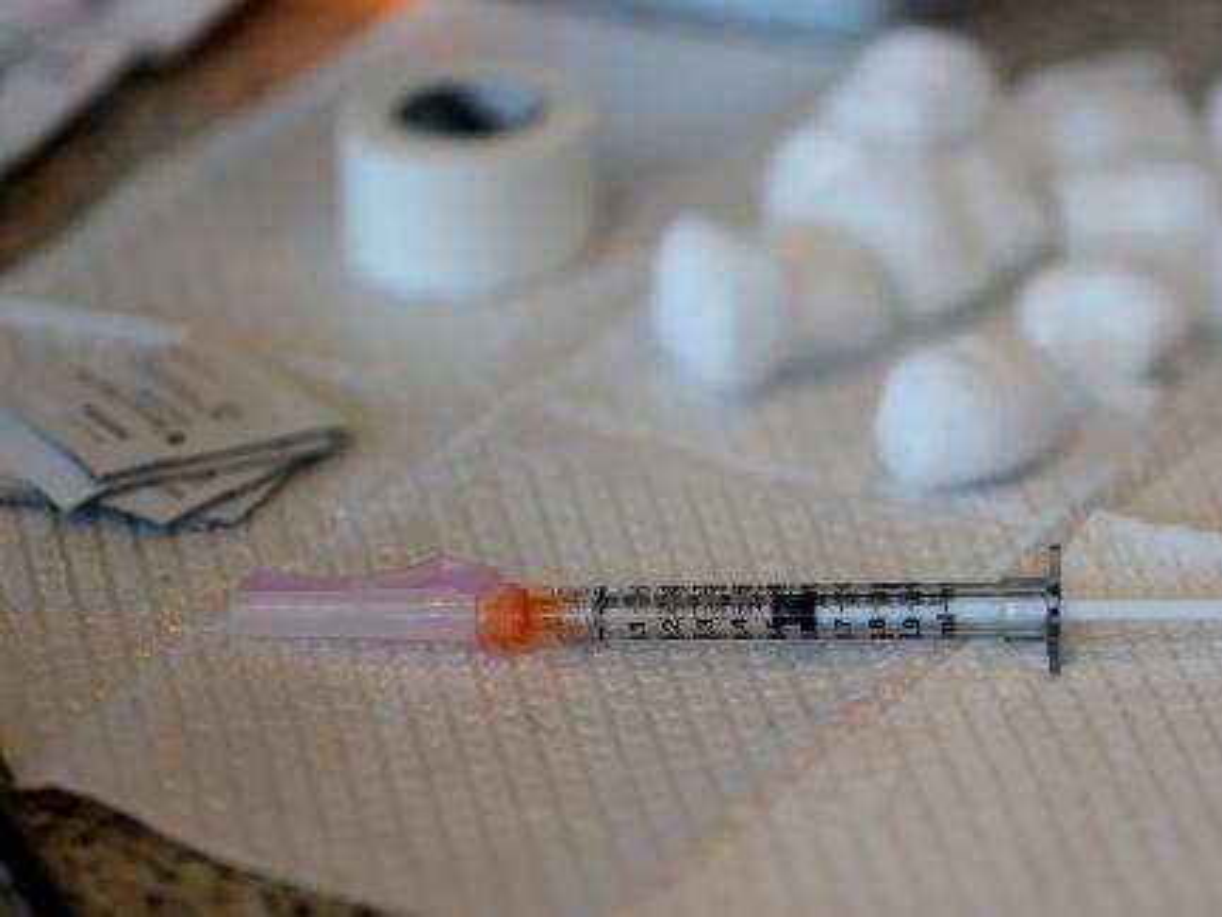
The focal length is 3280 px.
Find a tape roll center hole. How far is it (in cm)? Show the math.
Pixel: (470, 108)
Opposite edges: (397, 111), (541, 106)
Size in the image = √((541 - 397)² + (111 - 106)²) = 144 px
Real size ≈ 2.6 cm
Distance = focal length × real size / size in the image = 3280 × 2.6 / 144 = 59.2 cm
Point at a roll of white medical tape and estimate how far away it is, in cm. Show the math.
Pixel: (465, 182)
Opposite edges: (340, 205), (592, 157)
Size in the image = √((592 - 340)² + (205 - 157)²) = 257 px
Real size ≈ 4.5 cm
Distance = focal length × real size / size in the image = 3280 × 4.5 / 257 = 57.4 cm
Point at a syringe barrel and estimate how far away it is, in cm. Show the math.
Pixel: (821, 612)
Opposite edges: (595, 612), (1042, 612)
Size in the image = 1042 - 595 = 447 px
Real size ≈ 6.7 cm
Distance = focal length × real size / size in the image = 3280 × 6.7 / 447 = 49.2 cm
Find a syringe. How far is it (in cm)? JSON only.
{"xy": [685, 607], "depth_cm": 49.6}
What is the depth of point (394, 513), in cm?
52.6
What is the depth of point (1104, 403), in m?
0.552
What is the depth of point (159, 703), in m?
0.487
